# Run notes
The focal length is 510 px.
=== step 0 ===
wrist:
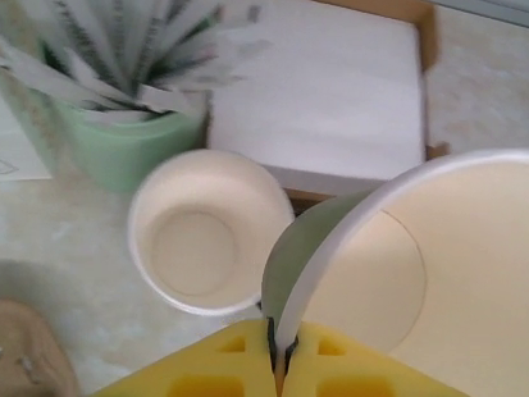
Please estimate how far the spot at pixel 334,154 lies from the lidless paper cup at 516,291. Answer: About 31.9cm.
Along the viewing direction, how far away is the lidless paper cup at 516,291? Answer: About 13.3cm.
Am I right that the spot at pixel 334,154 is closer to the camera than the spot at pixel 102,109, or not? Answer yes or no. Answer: No.
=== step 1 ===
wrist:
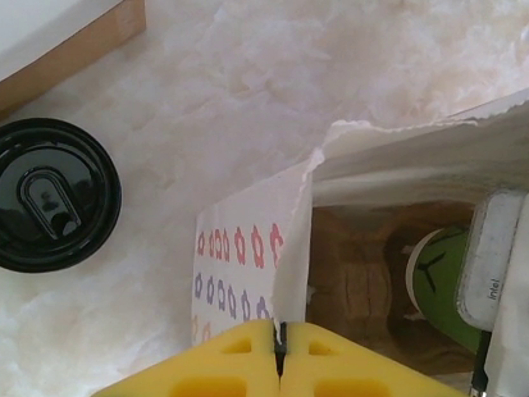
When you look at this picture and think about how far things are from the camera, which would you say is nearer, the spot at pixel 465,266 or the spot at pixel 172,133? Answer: The spot at pixel 465,266.
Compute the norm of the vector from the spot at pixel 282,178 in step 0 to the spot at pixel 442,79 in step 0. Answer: About 22.8cm.
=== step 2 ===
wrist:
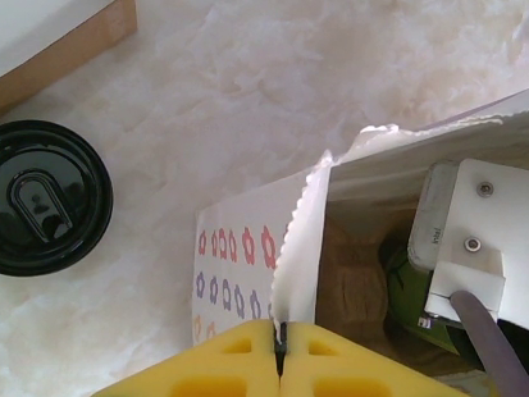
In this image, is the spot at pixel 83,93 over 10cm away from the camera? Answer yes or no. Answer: Yes.
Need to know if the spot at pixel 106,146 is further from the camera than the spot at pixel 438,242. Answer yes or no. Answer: Yes.
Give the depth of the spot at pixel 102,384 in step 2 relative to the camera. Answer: About 32.5cm.
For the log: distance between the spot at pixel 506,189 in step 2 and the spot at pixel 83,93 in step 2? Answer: About 27.6cm.
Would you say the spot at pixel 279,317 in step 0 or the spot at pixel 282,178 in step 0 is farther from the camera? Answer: The spot at pixel 282,178 in step 0.
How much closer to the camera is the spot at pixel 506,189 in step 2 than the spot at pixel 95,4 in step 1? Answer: 15.4cm.
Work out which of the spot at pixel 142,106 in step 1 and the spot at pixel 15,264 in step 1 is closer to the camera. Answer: The spot at pixel 15,264 in step 1.
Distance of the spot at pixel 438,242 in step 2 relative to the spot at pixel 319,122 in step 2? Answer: About 21.0cm.
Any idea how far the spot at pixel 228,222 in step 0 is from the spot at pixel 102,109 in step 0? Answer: About 13.0cm.
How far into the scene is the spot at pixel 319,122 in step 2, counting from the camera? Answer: About 37.3cm.
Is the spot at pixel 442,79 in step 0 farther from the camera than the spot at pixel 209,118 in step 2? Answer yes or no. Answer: Yes.
